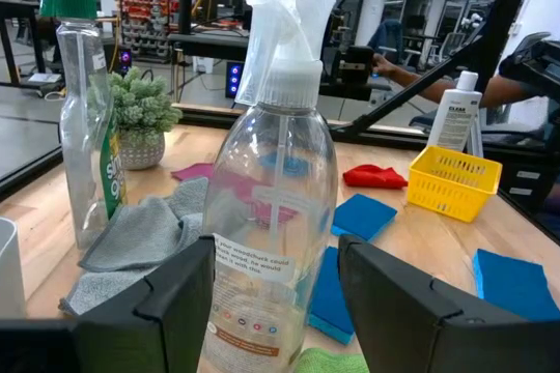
Operator: Which half of the picture would contain the part of the grey cloth at (155, 228), right or left, after a flip that keeps the top and bottom edges where they are?
Robot: Right
Operator: After a left-right mirror of this image, would the part of the grey cloth at (155, 228) sit in the right or left half?
Robot: Right
